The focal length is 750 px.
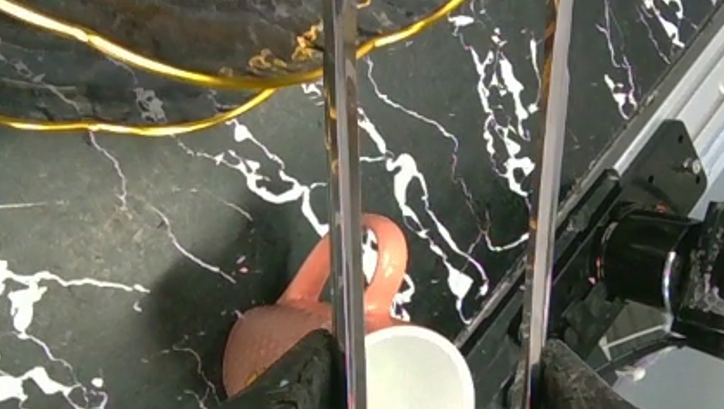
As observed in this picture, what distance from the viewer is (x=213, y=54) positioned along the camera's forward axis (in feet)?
0.620

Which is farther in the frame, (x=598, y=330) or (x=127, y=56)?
(x=598, y=330)

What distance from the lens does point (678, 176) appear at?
51.2 centimetres

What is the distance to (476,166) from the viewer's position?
16.47 inches

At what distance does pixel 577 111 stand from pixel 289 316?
240 mm

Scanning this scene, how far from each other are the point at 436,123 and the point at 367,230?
0.116 m

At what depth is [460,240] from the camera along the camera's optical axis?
41.9 cm

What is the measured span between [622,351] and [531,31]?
0.236 m

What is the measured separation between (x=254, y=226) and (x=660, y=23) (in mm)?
312

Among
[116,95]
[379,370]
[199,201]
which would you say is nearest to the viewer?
[379,370]

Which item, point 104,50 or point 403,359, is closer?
point 104,50

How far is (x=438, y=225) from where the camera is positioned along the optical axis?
0.409 meters

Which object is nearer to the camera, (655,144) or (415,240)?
(415,240)

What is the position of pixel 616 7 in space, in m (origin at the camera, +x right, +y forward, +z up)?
(0.160, 0.462, 0.123)

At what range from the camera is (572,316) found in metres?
0.467

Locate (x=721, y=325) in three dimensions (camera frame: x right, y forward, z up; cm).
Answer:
(19.2, 37.6, -6.4)

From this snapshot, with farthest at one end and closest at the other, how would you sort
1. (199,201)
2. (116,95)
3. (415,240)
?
(415,240), (199,201), (116,95)

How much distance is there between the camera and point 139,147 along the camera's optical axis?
0.321m

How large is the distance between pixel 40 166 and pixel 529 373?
0.238 metres

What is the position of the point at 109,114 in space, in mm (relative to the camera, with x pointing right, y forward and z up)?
(-99, 313, 35)

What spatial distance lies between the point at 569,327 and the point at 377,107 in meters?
0.199

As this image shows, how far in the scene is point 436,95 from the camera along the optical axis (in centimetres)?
39.7

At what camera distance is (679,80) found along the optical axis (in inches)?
19.94
